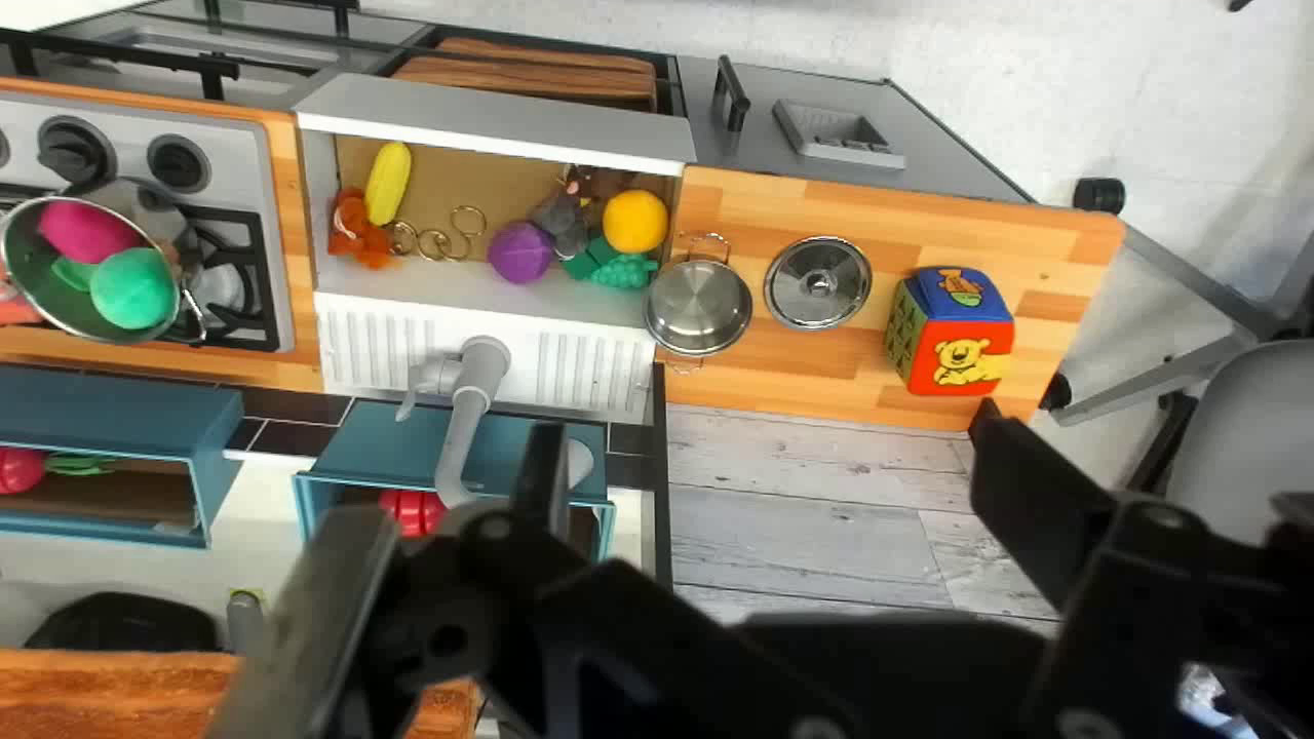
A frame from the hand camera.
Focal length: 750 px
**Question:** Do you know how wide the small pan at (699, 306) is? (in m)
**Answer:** 0.098 meters

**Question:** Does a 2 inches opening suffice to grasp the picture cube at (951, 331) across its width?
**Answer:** No

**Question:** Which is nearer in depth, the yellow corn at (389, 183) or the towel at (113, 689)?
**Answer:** The towel

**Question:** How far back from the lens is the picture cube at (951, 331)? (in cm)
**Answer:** 62.2 centimeters

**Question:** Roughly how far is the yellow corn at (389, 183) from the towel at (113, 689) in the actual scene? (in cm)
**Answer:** 46.8 centimeters

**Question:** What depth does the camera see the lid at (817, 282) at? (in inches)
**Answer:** 26.7 inches

